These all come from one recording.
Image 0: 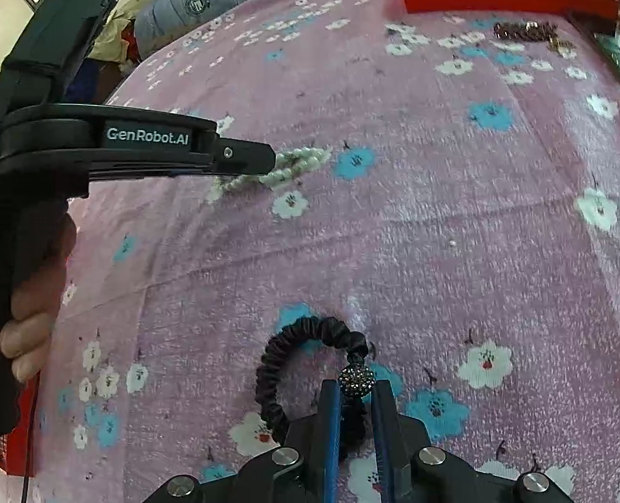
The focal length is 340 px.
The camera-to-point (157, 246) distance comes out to 224 millimeters.
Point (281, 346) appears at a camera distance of 142 millimeters.
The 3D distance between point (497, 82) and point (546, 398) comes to 194 millimeters.
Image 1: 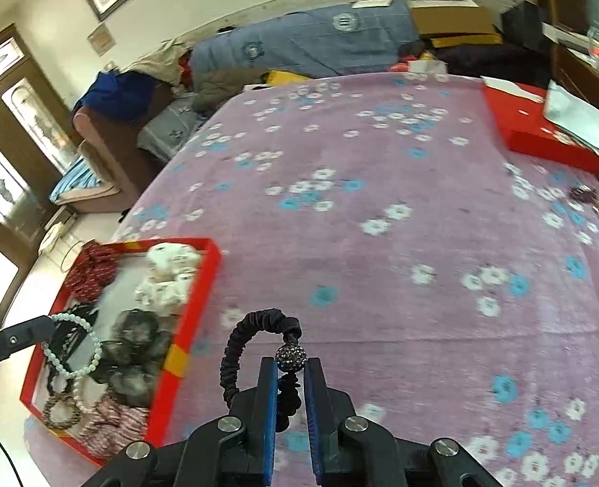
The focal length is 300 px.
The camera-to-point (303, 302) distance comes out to 265 millimeters.
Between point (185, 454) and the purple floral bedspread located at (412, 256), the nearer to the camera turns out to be point (185, 454).
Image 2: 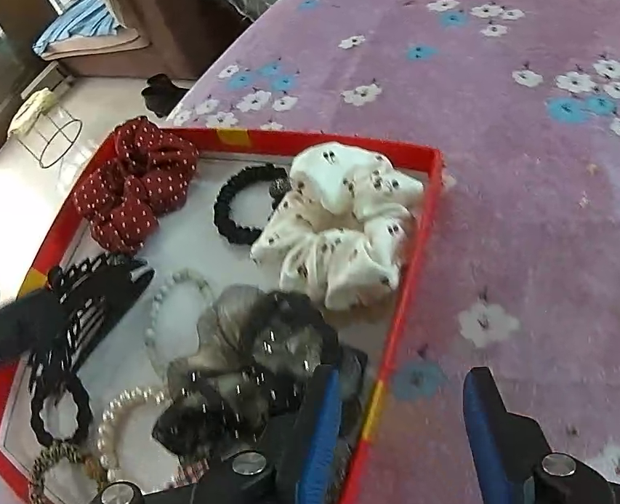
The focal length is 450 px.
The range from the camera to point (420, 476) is 174 millimeters.
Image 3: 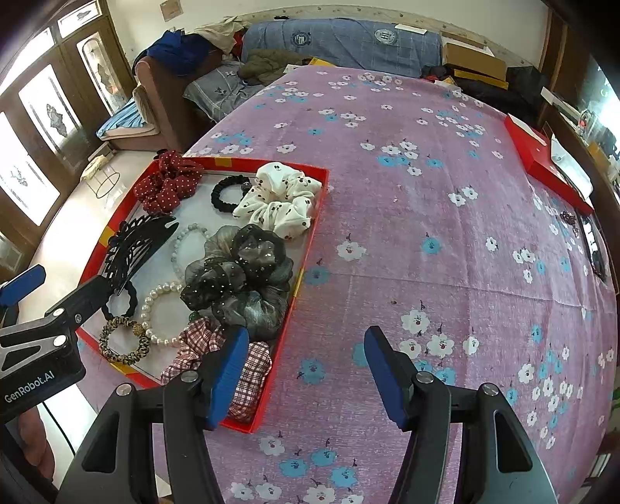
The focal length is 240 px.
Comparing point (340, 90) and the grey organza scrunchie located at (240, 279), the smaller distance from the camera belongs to the grey organza scrunchie located at (240, 279).
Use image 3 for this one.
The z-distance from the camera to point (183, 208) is 261 millimeters.
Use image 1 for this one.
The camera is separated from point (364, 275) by 266 millimeters.
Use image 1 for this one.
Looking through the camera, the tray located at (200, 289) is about 284 millimeters away.
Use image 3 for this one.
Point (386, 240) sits 234 millimeters from the camera.
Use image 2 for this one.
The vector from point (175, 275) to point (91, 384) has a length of 90 millimeters.
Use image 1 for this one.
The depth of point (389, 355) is 213 millimeters.
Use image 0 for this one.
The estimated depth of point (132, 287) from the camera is 215 millimeters.
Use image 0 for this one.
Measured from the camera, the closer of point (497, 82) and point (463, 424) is point (463, 424).
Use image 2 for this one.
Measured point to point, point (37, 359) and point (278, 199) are 176 millimeters apart.
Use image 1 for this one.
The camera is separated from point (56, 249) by 1998 millimeters.
